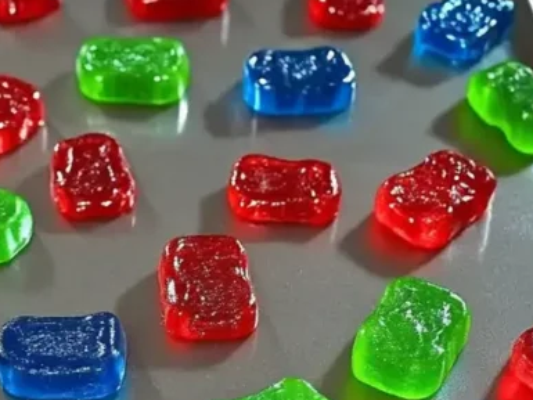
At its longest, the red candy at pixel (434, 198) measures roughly 4 centimeters.
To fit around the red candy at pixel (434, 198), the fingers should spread 3 centimeters.
